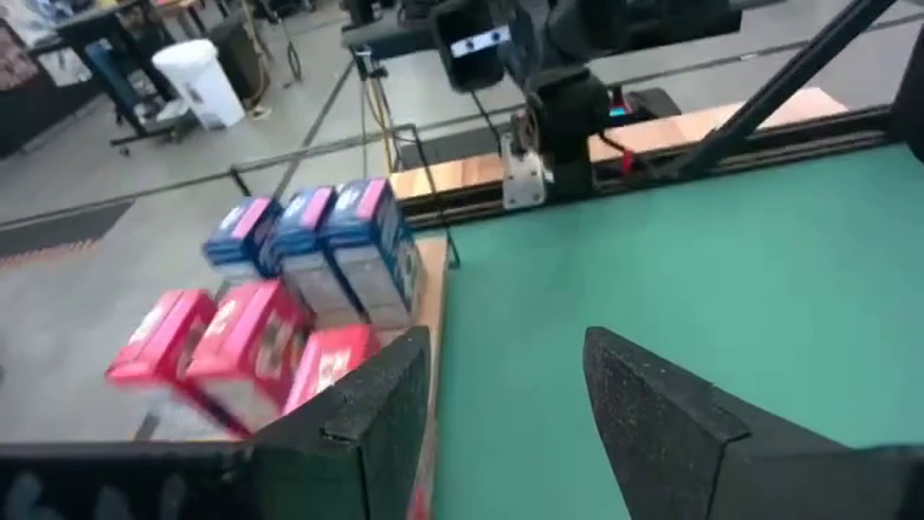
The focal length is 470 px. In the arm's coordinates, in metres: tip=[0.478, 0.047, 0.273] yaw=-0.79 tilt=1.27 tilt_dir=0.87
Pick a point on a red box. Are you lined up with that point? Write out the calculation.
Red box: pixel (249, 351)
Going straight down, the gripper lands: below the image
Error right in the image ≈ -0.178 m
Error up in the image ≈ 0.120 m
Image right, in the arm's axes = (cos(yaw), sin(yaw)) = (cos(-0.79), sin(-0.79)) = (0.704, -0.710)
Image up, in the arm's axes = (-sin(yaw), cos(yaw)) = (0.710, 0.704)
Move = error right × image right + error up × image up = -0.178 × (0.704, -0.710) + 0.120 × (0.710, 0.704) = (-0.040, 0.211) m
Goal = tip + move = (0.478, 0.047) + (-0.040, 0.211) = (0.438, 0.258) m
Length of the move = √((-0.040)² + 0.211²) = 0.215 m
Lined up (within 0.02 m)? 0.215 ≥ 0.02, so no
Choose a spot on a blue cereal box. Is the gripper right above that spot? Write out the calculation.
Blue cereal box: pixel (367, 231)
Going straight down, the gripper lands: below the image
Error right in the image ≈ -0.114 m
Error up in the image ≈ 0.222 m
Image right, in the arm's axes = (cos(yaw), sin(yaw)) = (cos(-0.79), sin(-0.79)) = (0.704, -0.710)
Image up, in the arm's axes = (-sin(yaw), cos(yaw)) = (0.710, 0.704)
Move = error right × image right + error up × image up = -0.114 × (0.704, -0.710) + 0.222 × (0.710, 0.704) = (0.077, 0.237) m
Goal = tip + move = (0.478, 0.047) + (0.077, 0.237) = (0.555, 0.284) m
Length of the move = √(0.077² + 0.237²) = 0.249 m
Lined up (within 0.02 m)? 0.249 ≥ 0.02, so no
